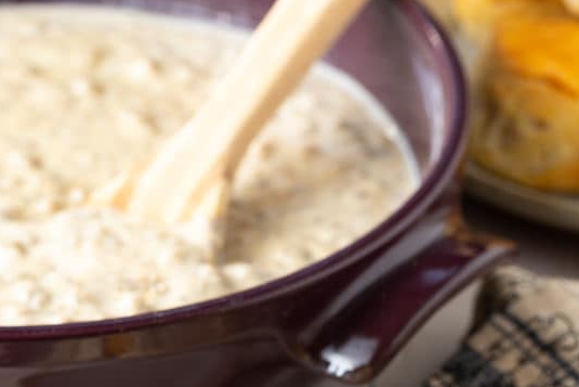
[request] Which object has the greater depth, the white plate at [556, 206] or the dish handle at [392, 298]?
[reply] The white plate is farther.
